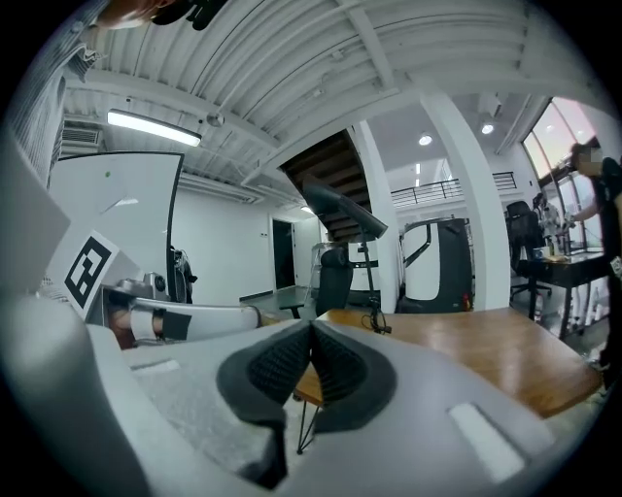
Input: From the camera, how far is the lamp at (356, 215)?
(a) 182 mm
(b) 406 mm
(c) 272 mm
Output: (b) 406 mm
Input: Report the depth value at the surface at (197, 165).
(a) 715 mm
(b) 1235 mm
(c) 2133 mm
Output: (c) 2133 mm
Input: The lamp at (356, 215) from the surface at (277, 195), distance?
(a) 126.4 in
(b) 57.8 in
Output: (a) 126.4 in
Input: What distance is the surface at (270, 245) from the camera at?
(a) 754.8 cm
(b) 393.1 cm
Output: (b) 393.1 cm
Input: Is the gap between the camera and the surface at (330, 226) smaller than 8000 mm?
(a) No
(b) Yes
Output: (b) Yes
